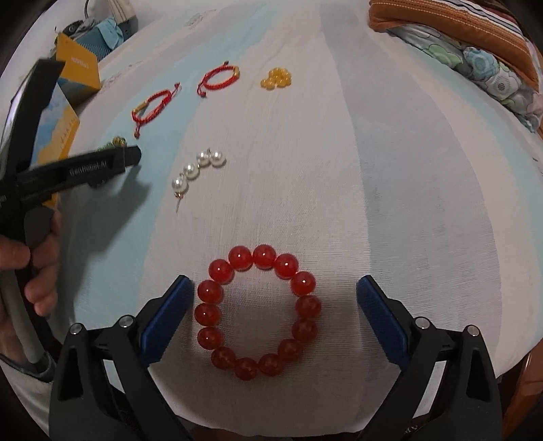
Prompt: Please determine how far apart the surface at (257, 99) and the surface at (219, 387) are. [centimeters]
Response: 23.8 cm

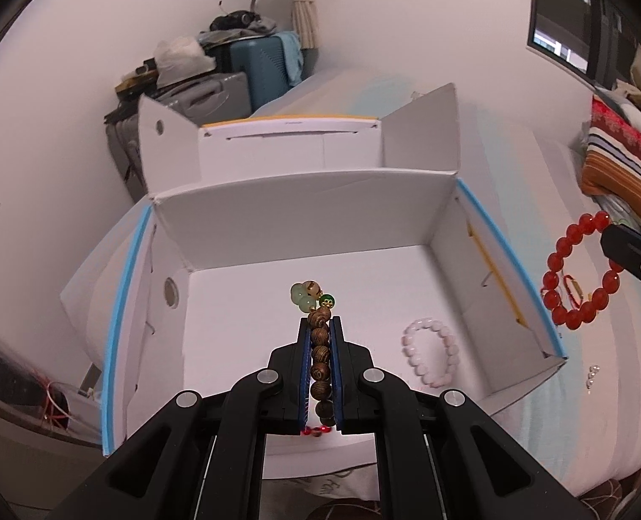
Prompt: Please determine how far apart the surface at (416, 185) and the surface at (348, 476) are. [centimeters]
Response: 31.0 cm

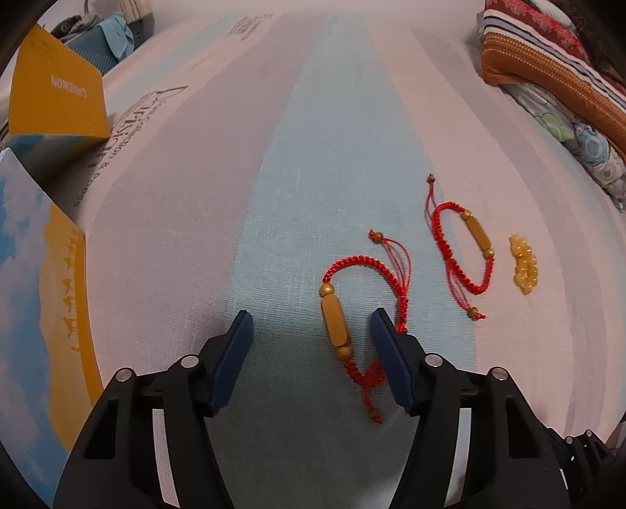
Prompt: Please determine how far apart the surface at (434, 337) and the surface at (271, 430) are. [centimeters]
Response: 10.1 cm

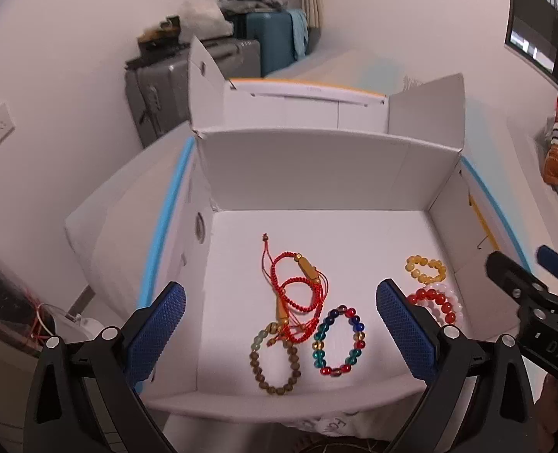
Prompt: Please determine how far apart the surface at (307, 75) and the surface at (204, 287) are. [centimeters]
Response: 73.4 cm

